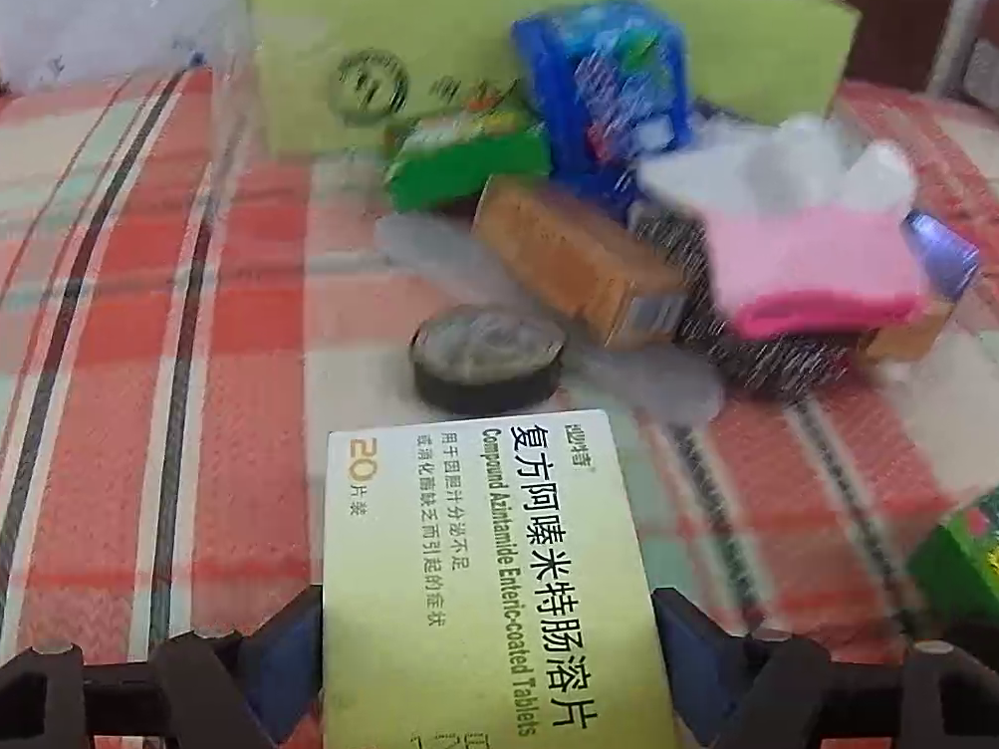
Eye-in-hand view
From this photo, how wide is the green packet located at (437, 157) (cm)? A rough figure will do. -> 6 cm
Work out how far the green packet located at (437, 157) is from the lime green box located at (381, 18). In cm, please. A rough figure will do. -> 7 cm
